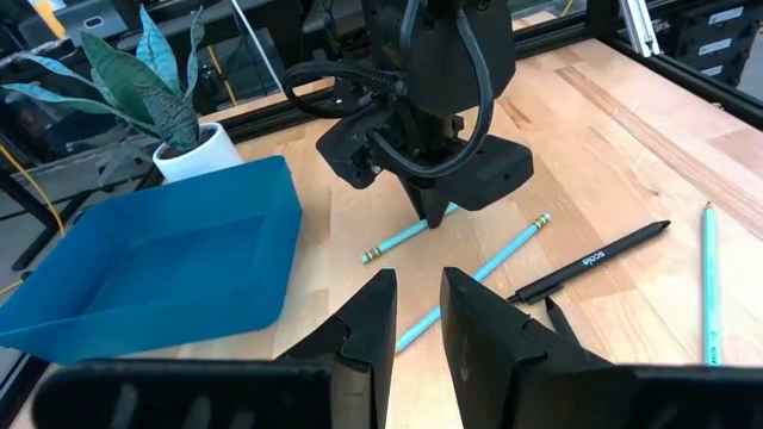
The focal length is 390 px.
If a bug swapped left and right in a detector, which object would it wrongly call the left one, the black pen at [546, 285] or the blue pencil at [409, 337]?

The black pen.

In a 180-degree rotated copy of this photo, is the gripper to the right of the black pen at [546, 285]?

Yes.

